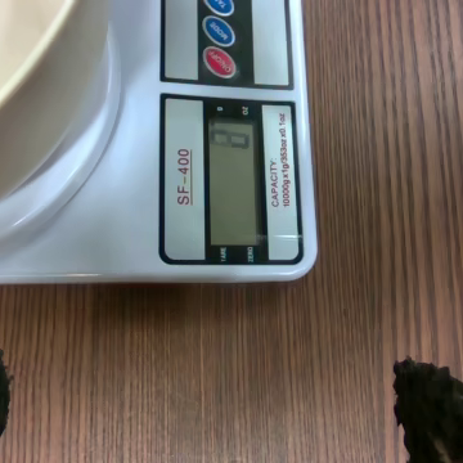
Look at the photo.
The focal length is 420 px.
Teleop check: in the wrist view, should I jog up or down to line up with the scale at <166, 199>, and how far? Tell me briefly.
Jog 1.3 centimetres up.

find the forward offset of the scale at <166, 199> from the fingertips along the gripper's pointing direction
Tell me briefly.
7.7 centimetres more.

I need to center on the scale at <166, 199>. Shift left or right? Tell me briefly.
I'm going with left.

